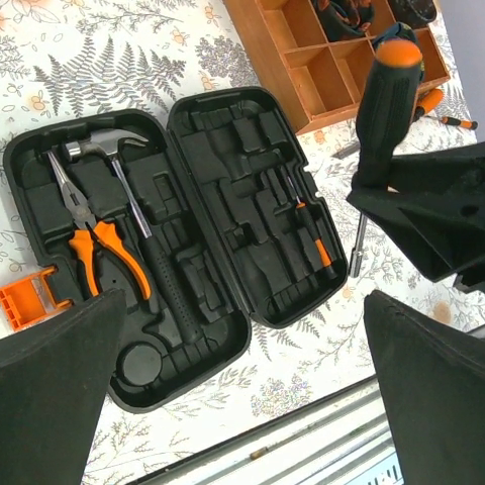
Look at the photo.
Where should a robot be, right or left of the orange latch, to push it away from the side edge of the picture it's nearest? Answer: Left
If I push the orange latch from its left side, will it move toward the centre or away from the centre of the photo? Answer: Toward the centre
